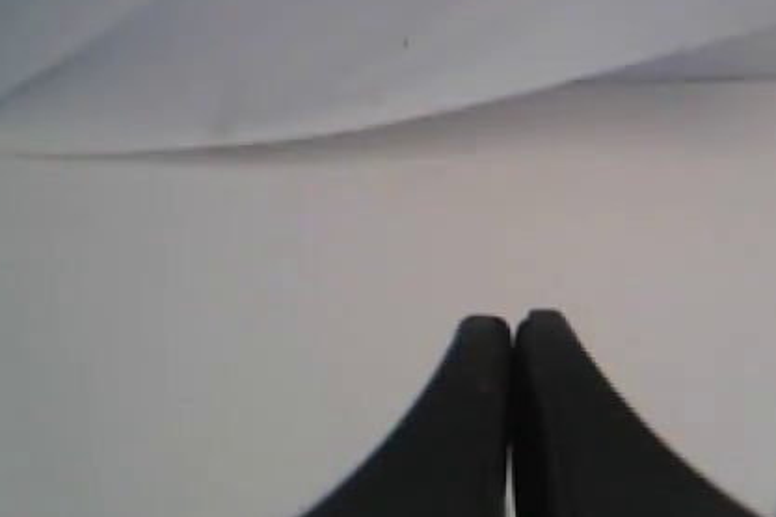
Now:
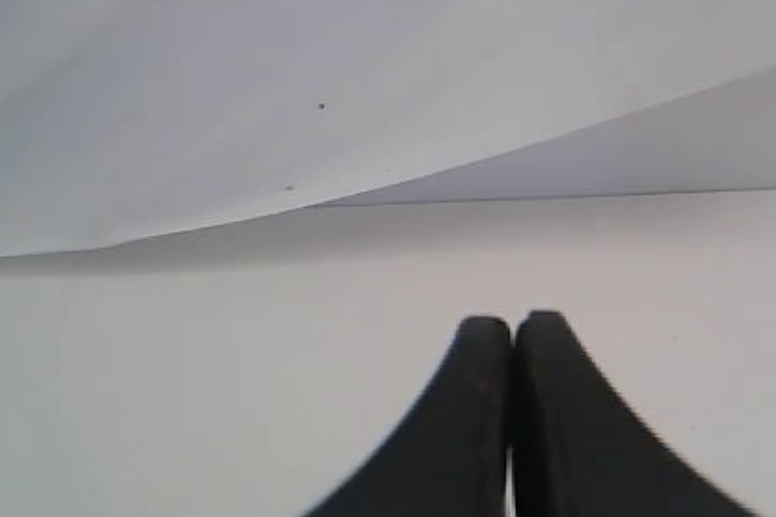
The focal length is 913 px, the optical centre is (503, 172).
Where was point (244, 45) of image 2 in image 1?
out of view
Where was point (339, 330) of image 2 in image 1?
[426, 235]
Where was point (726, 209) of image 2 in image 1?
[752, 104]
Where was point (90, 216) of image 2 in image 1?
[212, 114]
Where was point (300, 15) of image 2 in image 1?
out of view
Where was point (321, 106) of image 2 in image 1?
[401, 41]
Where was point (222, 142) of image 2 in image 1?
[318, 65]
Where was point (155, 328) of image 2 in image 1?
[282, 226]
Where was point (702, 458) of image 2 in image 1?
[700, 378]
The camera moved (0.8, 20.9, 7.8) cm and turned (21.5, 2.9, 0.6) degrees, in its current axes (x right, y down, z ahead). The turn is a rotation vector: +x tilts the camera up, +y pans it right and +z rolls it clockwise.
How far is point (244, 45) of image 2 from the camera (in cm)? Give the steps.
In image 1: out of view, so can't triangulate
Depth by eye ~ 60.2 cm
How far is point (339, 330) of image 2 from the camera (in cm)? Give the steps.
In image 1: (426, 235)
Lens distortion: small
With the camera's turn undone = (426, 235) rotated by (-21.5, -2.9, -0.6) degrees = (371, 609)
Disparity in y = 609 - 330 = 279 px
Pixels from centre = 609 - 172 = 437 px
Depth = (focal length * move down - pixels from centre * move ahead) / disparity = (913 * 20.9 - 437 * 7.8) / 279 = (19081.7 - 3408.6) / 279 = 15673.1 / 279 = 56.2 cm
